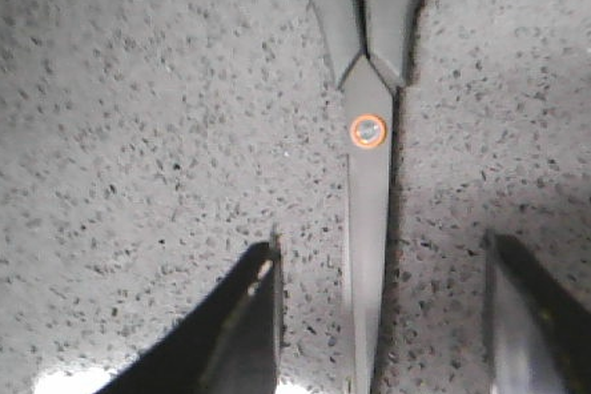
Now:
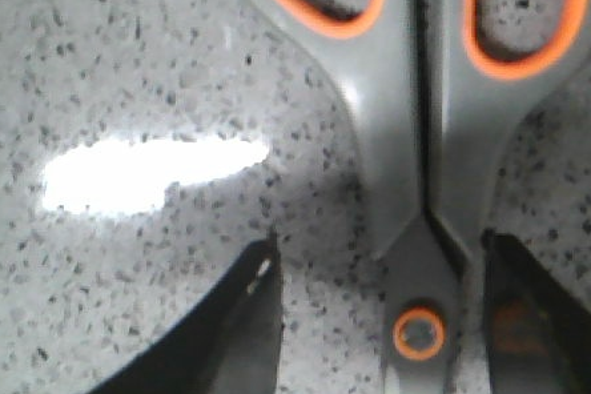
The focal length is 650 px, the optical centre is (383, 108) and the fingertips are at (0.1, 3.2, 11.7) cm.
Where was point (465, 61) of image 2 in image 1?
out of view
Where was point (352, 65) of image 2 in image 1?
out of view
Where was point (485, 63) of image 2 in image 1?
out of view
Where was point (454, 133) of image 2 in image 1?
[378, 0]
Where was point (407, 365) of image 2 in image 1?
[362, 151]
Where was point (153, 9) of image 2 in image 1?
out of view
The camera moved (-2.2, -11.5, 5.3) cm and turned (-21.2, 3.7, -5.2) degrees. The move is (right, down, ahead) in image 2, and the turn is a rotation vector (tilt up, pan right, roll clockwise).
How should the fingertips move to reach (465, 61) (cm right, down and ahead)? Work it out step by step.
In image 1: out of view, so can't triangulate
Estimated depth ≈ 12.9 cm
Right of the camera = (x - centre x) * depth / focal length = (465 - 383) * 12.9 / 650 = 1.6 cm
Down from the camera = (y - centre y) * depth / focal length = (61 - 108) * 12.9 / 650 = -0.9 cm
Offset = (right, down, depth) - fingertips = (1.6, -0.9, 12.9) - (0.1, 3.2, 11.7) = (1.5, -4.1, 1.2) cm
Between the fingers? no
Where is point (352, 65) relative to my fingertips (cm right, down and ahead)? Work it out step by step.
In image 1: out of view, so can't triangulate
Estimated depth ≈ 13.0 cm
Right of the camera = (x - centre x) * depth / focal length = (352 - 383) * 13.0 / 650 = -0.6 cm
Down from the camera = (y - centre y) * depth / focal length = (65 - 108) * 13.0 / 650 = -0.9 cm
Offset = (right, down, depth) - fingertips = (-0.6, -0.9, 13.0) - (0.1, 3.2, 11.7) = (-0.7, -4.1, 1.3) cm
Between the fingers? no
